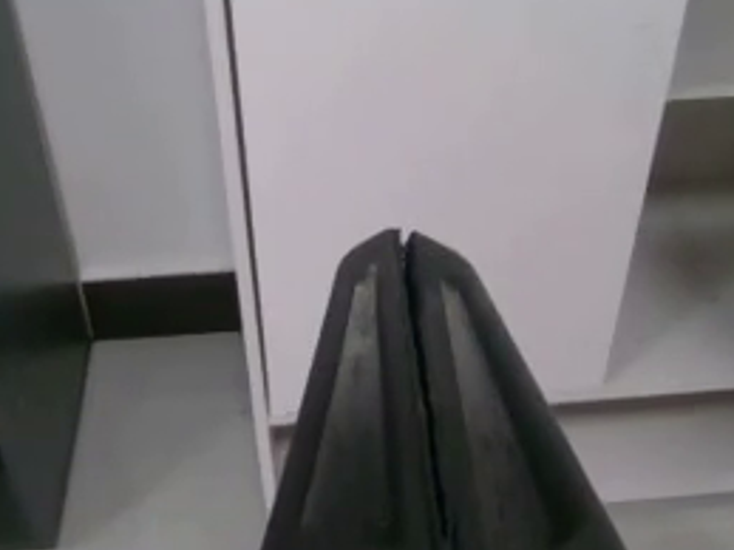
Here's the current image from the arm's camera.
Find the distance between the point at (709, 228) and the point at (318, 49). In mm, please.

Roughly 444 mm in a straight line.

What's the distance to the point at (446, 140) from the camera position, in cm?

Roughly 51.1 cm from the viewpoint.

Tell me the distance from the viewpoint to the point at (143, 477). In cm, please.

Close to 75.9 cm.

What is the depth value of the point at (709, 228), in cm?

I'd say 78.1 cm.

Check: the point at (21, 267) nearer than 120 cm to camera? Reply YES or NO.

YES

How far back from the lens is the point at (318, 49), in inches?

The camera is 18.5 in from the point at (318, 49).

